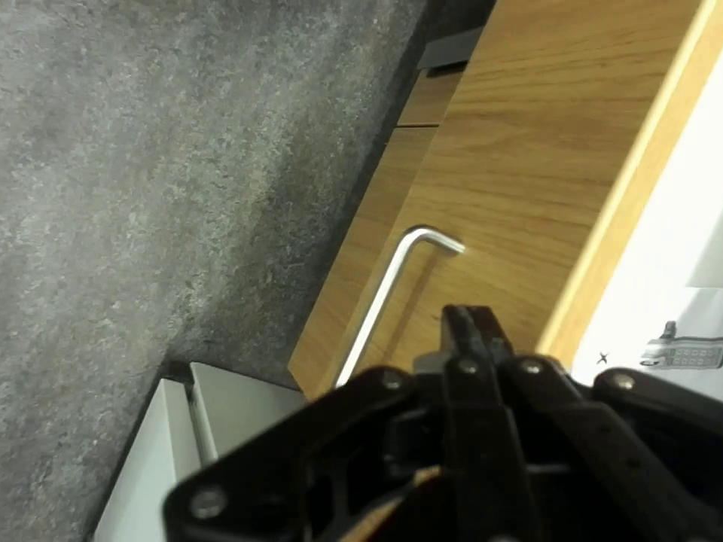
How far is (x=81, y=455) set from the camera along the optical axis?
3.256 feet

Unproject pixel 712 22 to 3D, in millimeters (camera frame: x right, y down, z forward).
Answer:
(126, -89, 199)

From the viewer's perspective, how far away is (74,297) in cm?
93.0

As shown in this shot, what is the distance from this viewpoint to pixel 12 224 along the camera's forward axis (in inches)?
34.47

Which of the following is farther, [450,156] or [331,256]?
[331,256]

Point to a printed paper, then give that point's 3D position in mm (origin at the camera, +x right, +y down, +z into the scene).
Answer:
(715, 347), at (238, 52, 372)

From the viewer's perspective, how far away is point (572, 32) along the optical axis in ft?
0.831

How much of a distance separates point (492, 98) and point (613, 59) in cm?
7.3

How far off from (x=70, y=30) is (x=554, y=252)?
0.891 metres

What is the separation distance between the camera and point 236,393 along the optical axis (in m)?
0.952

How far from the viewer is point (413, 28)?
1.021 m

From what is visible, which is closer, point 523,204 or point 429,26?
point 523,204

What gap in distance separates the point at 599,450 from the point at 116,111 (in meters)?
0.951

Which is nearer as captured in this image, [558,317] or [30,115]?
[558,317]

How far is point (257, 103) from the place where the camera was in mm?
959

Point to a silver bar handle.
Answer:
(374, 305)

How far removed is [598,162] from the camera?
211mm

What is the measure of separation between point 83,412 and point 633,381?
1044mm

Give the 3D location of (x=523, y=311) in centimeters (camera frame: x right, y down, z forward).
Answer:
(6.3, 1.6, 21.4)
